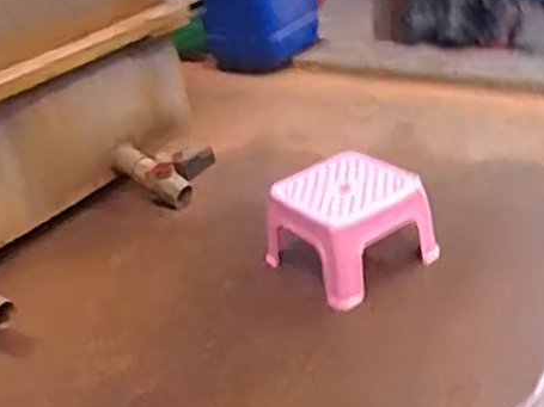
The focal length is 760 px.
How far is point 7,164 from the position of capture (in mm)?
1507

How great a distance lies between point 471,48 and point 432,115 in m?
0.270

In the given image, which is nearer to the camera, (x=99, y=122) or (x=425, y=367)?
(x=425, y=367)

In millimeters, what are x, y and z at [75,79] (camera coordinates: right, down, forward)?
(-376, -238, 1498)

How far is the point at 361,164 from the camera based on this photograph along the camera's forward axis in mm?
1359

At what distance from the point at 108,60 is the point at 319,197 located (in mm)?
558

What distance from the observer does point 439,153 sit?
70.95 inches

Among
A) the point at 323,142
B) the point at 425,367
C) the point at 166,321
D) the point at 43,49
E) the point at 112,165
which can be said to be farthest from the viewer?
the point at 323,142

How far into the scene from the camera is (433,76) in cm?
199.7

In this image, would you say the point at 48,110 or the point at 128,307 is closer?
the point at 128,307

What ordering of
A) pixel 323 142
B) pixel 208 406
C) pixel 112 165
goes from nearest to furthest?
pixel 208 406 < pixel 112 165 < pixel 323 142

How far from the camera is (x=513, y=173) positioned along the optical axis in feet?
4.822

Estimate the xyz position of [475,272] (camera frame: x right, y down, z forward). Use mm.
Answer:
(379, 129, 1394)

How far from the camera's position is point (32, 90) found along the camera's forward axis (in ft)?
4.696

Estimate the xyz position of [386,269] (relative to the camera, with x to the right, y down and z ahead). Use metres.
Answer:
(0.203, 0.116, 1.330)

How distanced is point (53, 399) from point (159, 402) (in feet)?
0.577

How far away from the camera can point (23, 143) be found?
1.497 metres

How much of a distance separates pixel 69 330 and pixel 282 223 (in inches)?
16.13

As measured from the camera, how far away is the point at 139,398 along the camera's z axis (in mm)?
1160

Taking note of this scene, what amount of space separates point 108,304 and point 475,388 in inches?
26.03

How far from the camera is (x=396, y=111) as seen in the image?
1.921 meters

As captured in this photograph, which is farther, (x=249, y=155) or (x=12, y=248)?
(x=249, y=155)

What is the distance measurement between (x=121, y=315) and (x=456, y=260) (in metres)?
0.616
